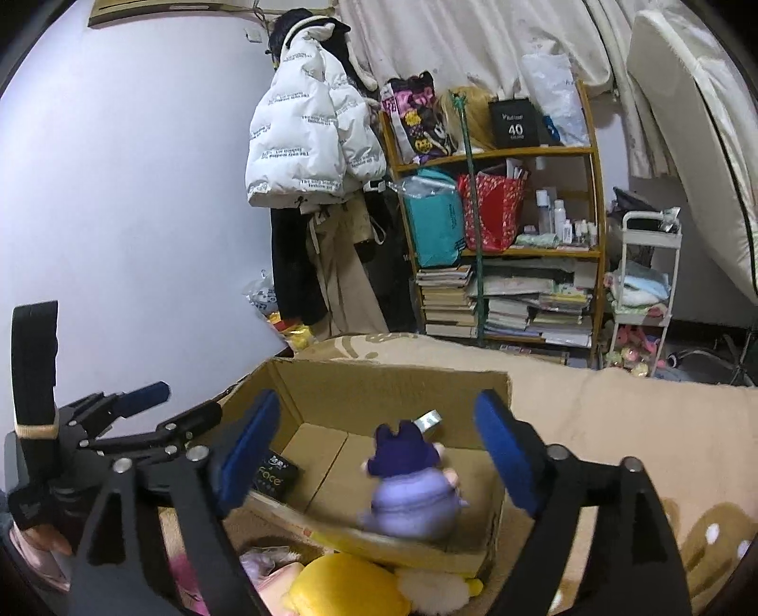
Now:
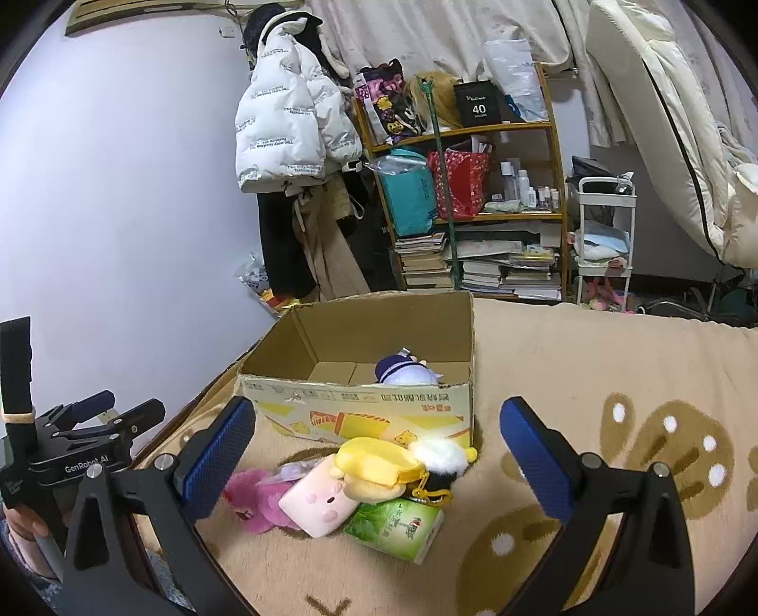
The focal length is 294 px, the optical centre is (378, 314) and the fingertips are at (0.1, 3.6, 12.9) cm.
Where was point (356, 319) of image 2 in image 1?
[349, 385]
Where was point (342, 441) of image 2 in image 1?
[315, 544]
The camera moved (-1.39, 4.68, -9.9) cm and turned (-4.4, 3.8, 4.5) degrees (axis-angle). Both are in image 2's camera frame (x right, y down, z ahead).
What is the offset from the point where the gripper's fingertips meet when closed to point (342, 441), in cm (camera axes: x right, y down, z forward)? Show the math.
Match in image 1: (315, 544)
Lens distortion: too large to triangulate
Estimated depth ≈ 31.3 cm
Right of the camera ≈ -4.1 cm
Down from the camera ≈ 14.5 cm
Offset = (right, down, depth) − fingertips = (-4.1, 14.5, 31.3) − (0.1, 3.6, 12.9) = (-4.2, 10.9, 18.4) cm
Between the fingers? no
